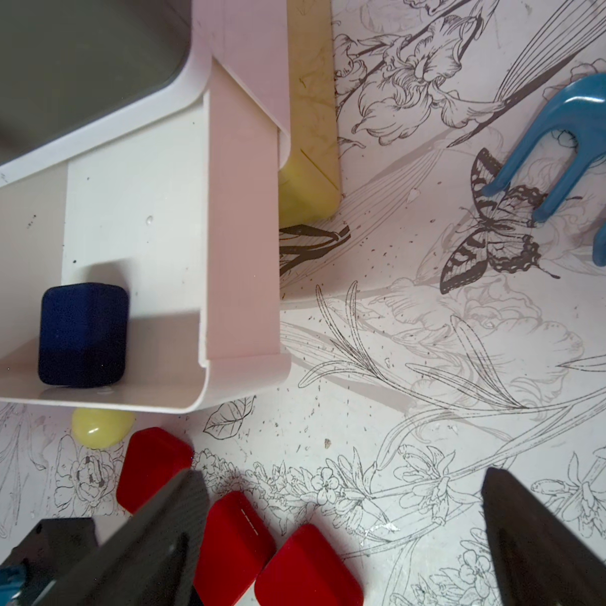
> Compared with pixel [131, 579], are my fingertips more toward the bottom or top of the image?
The fingertips are closer to the top edge than pixel [131, 579].
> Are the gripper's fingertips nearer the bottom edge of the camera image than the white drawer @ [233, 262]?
Yes.
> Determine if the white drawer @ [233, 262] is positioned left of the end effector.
yes
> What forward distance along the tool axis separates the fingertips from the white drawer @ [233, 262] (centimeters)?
That'd be 7.4 cm.
